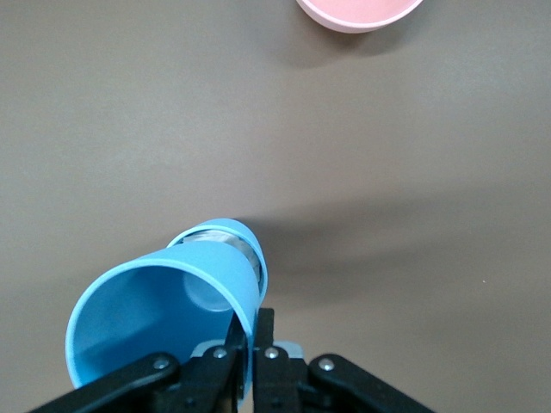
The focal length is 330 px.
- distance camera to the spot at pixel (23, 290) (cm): 34
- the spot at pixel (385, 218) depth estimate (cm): 35
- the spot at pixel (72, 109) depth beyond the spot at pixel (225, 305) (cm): 8
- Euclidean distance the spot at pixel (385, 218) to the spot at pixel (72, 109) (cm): 33
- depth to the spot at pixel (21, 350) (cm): 35
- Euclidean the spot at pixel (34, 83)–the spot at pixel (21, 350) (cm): 27
